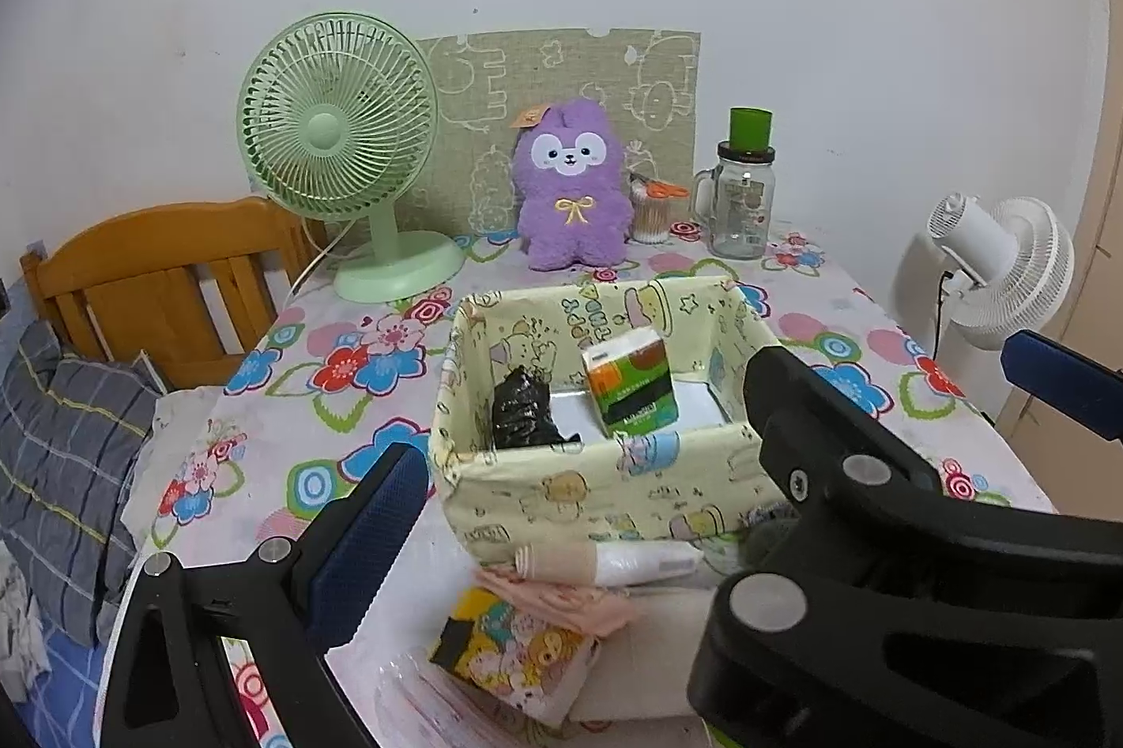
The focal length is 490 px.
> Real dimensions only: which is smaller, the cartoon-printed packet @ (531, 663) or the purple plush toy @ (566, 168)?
the cartoon-printed packet
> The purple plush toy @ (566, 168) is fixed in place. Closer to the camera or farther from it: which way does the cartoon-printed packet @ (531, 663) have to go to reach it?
farther
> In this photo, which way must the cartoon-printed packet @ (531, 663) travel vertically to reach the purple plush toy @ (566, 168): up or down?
up
